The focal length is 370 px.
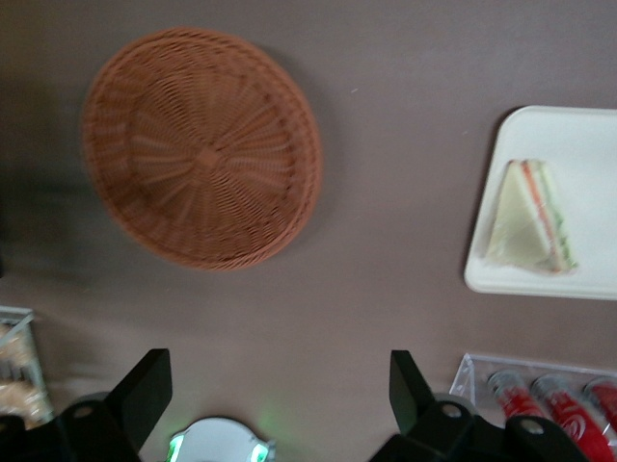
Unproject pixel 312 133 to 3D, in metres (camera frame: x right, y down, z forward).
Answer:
(0.002, -0.118, 0.427)

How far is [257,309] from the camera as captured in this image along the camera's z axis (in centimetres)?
60.3

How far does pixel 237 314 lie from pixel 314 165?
0.975ft

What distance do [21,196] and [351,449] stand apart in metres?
0.717

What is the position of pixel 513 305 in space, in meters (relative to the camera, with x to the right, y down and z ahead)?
(0.314, 0.108, 0.577)

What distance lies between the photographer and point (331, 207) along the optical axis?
524 mm

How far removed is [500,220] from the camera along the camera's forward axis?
514 millimetres

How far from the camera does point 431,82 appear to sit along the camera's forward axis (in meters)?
0.451

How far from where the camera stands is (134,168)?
500mm

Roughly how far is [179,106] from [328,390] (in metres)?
0.522

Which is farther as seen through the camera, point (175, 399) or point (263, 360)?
point (175, 399)

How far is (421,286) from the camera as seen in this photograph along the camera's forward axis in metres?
0.571

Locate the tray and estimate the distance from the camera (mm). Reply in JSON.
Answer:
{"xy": [587, 130], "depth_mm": 463}

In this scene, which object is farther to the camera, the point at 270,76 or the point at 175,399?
the point at 175,399

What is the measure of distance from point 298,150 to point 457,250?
274 millimetres

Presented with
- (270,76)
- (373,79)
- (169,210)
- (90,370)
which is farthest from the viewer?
(90,370)

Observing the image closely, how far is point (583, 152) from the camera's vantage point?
475 millimetres

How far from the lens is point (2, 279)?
1.977 feet
